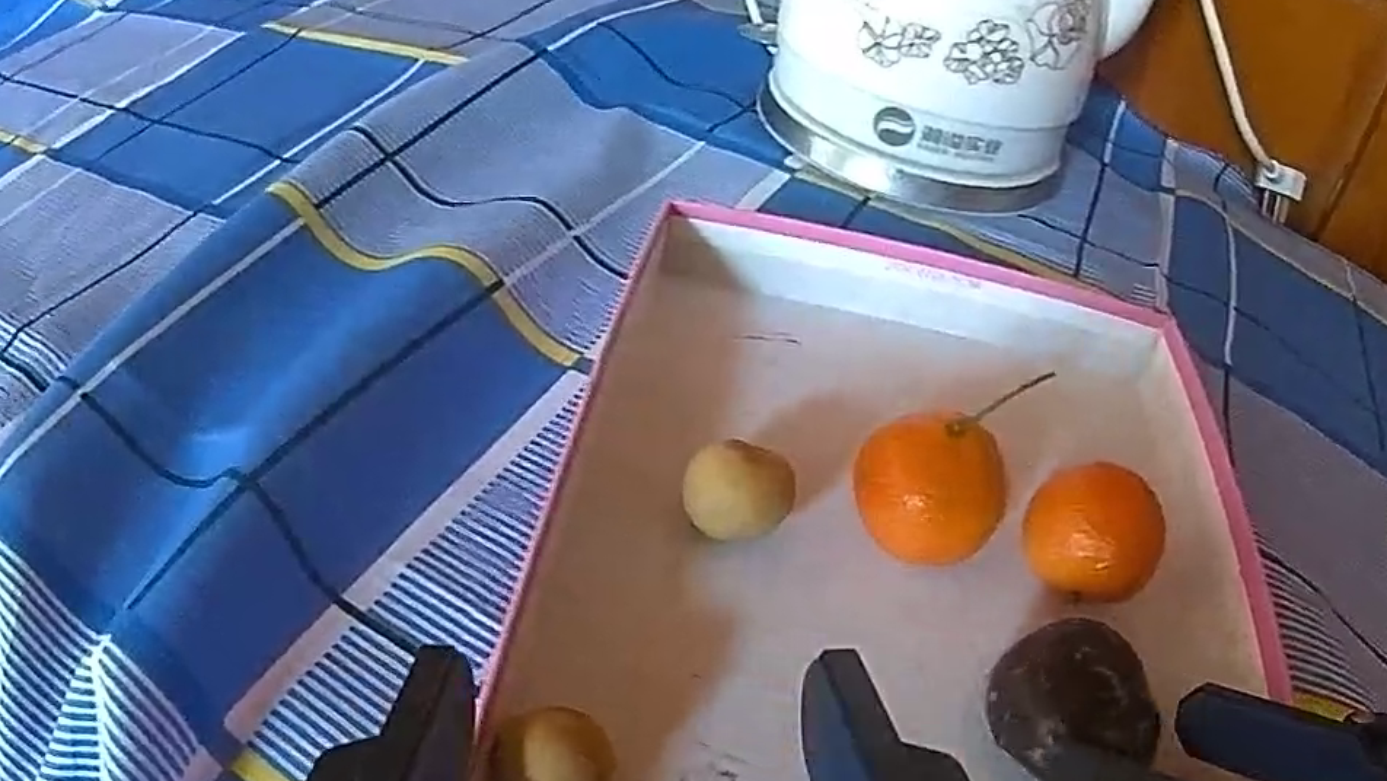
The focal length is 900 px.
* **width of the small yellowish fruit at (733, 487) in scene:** 28mm.
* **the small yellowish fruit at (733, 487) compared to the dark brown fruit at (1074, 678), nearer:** The dark brown fruit.
